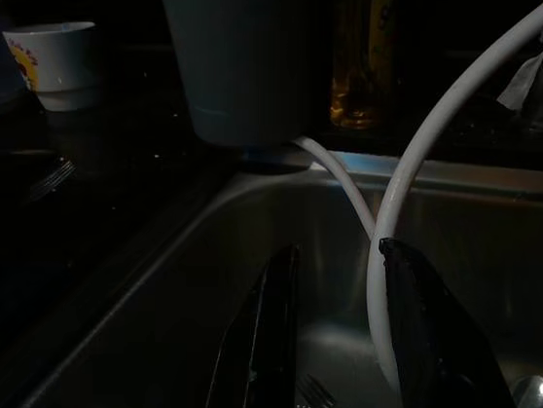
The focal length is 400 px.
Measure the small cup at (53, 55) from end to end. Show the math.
Real size ≈ 9.7 cm
Edge pixels: (50, 24), (60, 110)
Size in the image = √((60 - 50)² + (110 - 24)²) = 87 px
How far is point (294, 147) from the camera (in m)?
0.34
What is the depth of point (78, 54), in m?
0.41
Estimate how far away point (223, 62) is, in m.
0.30
